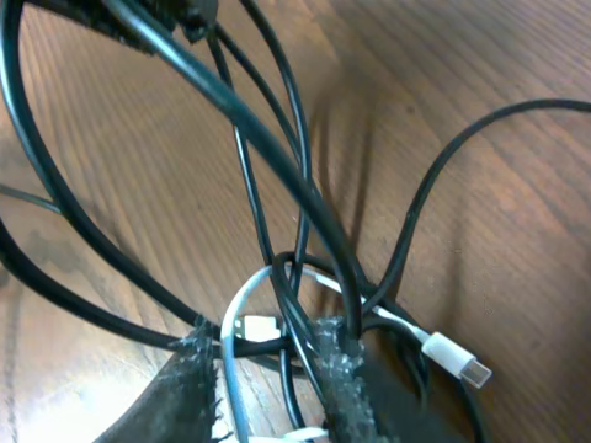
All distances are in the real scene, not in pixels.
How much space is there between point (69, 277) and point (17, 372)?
0.172 ft

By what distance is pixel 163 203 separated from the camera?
221mm

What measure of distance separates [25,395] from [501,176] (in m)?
0.258

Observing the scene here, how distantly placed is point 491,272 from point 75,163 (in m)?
0.240

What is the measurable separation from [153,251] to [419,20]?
8.50 inches

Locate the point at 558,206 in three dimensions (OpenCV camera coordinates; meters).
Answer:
(0.121, -0.007, 0.198)

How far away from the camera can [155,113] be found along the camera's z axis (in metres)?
0.250

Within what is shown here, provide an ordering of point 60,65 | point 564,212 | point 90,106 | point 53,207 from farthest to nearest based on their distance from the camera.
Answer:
point 60,65 > point 90,106 > point 53,207 > point 564,212

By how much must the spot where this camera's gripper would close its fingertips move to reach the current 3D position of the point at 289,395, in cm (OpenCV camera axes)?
(0.8, 3.6, 6.7)

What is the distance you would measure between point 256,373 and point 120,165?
0.487 ft

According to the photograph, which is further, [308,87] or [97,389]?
[308,87]

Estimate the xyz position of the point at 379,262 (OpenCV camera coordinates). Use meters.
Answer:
(0.039, 0.019, 0.194)

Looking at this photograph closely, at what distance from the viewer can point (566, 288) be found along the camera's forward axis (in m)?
0.182

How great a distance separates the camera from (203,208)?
21.6 centimetres

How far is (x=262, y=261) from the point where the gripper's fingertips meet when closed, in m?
0.106

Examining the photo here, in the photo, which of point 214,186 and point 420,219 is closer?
point 420,219

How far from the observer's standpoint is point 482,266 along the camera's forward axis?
0.621 feet

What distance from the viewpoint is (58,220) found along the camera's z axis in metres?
0.224

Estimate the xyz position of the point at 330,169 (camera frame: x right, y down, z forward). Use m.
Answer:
(0.018, -0.028, 0.219)

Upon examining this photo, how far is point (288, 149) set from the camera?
8.94 inches

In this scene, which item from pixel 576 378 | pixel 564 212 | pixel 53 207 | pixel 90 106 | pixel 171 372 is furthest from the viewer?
pixel 90 106

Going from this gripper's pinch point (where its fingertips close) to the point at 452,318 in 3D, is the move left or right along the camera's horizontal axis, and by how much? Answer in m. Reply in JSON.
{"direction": "right", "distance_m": 0.078}

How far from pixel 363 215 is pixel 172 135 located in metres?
0.126

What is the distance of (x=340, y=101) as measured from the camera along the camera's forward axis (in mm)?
238

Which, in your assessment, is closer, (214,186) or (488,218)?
(488,218)

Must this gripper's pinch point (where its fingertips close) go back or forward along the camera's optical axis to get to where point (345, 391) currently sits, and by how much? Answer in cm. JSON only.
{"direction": "back", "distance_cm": 2.5}

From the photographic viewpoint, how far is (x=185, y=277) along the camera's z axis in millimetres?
200
